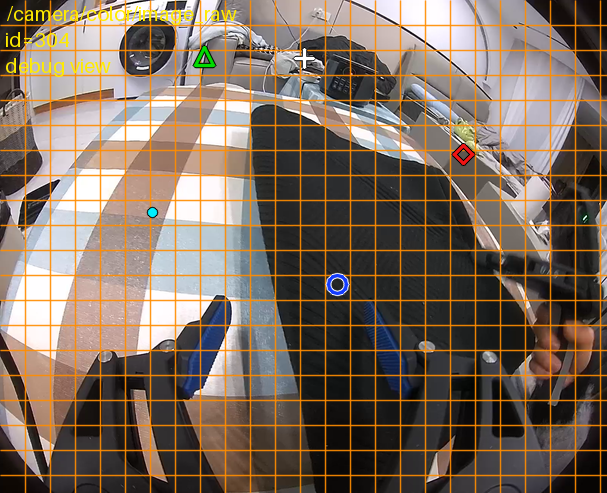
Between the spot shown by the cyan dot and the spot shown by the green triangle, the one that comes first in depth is the spot shown by the cyan dot.
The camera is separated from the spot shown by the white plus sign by 1304mm.
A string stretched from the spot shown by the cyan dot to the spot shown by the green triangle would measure 1734mm.
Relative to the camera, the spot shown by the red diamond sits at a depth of 761mm.
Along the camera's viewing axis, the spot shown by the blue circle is 164mm out.
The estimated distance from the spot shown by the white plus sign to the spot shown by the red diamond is 1246mm.
